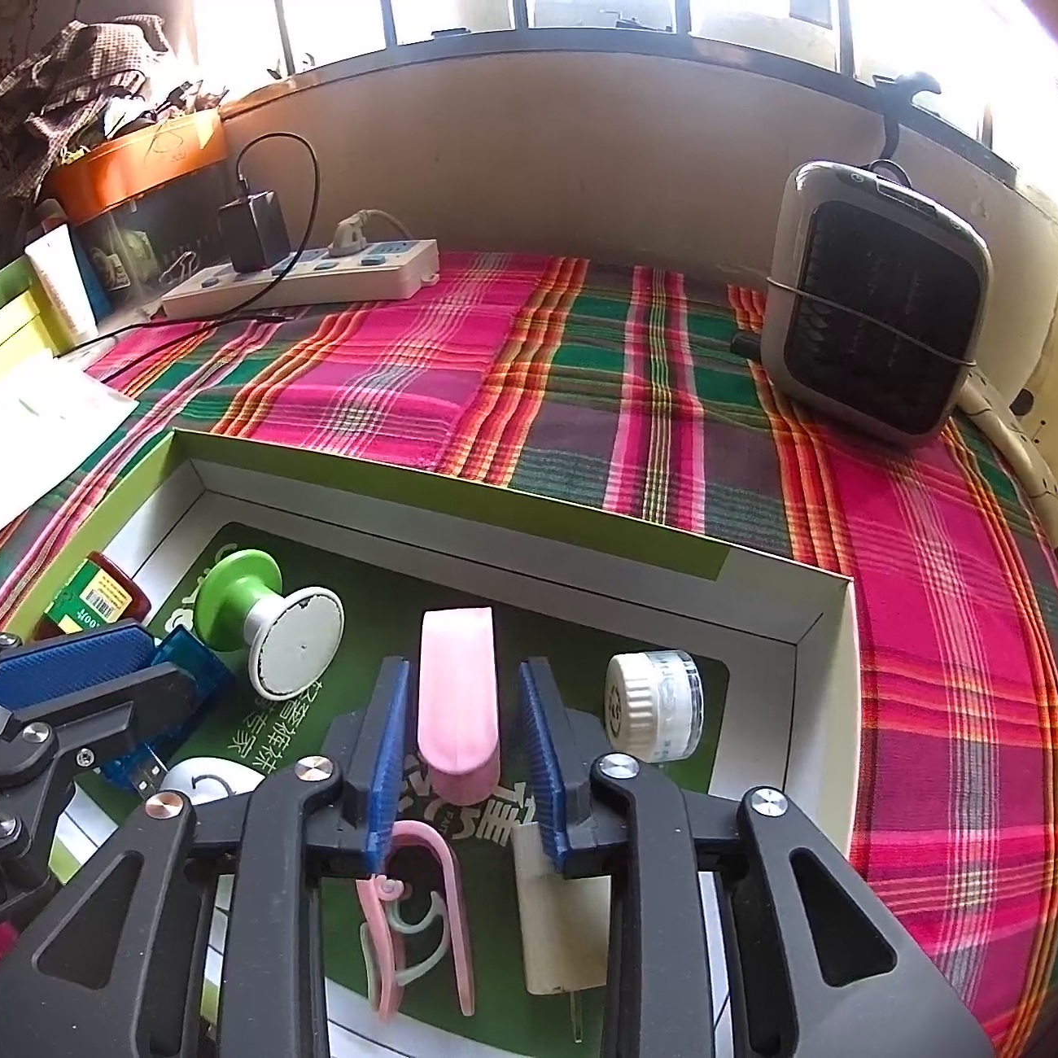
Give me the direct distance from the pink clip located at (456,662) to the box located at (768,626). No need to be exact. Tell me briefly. Just about 9 centimetres.
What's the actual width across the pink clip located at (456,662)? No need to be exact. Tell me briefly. About 2 centimetres.
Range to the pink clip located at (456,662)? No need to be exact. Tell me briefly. The pink clip located at (456,662) sits about 12 centimetres away.
